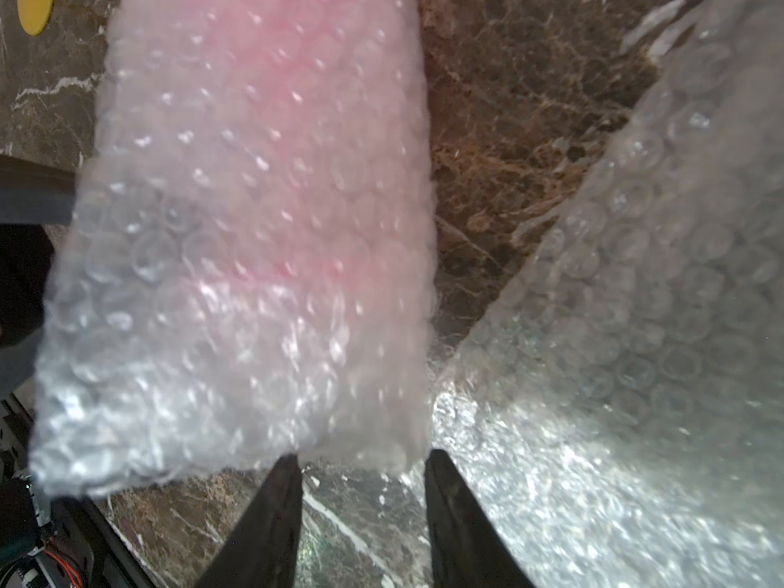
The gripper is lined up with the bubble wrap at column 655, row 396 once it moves 90 mm to the right and 6 mm up.
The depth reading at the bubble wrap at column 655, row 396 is 110 mm.
